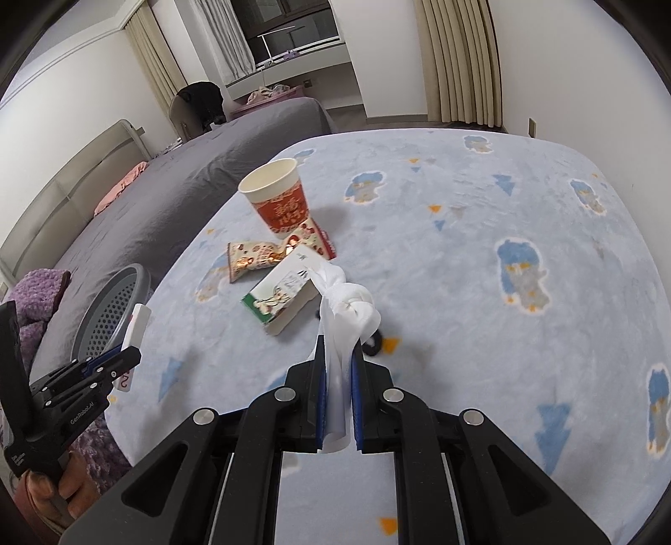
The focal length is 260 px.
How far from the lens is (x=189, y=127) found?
158.9 centimetres

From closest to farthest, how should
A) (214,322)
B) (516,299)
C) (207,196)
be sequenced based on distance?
(516,299) → (214,322) → (207,196)

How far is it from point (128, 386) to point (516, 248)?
39.6 centimetres

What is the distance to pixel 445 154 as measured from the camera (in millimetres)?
348

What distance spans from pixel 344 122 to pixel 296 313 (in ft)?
7.352

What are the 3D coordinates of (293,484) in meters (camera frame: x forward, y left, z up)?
(0.138, 0.030, -0.138)

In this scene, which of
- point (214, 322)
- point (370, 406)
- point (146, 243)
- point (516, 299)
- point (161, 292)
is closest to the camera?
point (370, 406)

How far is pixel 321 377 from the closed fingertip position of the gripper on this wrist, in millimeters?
39

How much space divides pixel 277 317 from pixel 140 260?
536 mm

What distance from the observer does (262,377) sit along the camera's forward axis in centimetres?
19.9

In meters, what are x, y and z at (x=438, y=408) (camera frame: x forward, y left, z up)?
(0.149, -0.068, -0.082)

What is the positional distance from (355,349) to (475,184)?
0.957 ft

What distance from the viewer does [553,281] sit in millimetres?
173

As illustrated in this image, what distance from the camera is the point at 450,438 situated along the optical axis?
0.061 metres

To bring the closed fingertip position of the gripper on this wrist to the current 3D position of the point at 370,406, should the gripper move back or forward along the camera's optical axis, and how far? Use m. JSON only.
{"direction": "back", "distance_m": 0.053}

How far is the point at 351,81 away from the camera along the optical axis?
1.890m

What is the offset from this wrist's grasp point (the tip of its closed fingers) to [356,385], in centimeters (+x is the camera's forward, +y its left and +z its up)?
(-4.3, -0.6, 0.1)

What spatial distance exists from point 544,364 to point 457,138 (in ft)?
1.354

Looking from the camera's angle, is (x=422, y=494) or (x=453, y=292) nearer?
(x=422, y=494)

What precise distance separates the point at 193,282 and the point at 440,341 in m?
0.302

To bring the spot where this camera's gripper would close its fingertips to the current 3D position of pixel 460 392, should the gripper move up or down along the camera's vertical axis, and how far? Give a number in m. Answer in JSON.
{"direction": "down", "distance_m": 0.036}

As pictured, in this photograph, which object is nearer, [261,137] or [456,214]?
[456,214]

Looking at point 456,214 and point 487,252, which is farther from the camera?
point 456,214

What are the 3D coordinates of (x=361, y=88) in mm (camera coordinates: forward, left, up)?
(1549, -189, 1521)

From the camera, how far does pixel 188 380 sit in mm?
214

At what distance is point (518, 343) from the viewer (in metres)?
0.156

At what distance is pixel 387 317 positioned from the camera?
204 mm
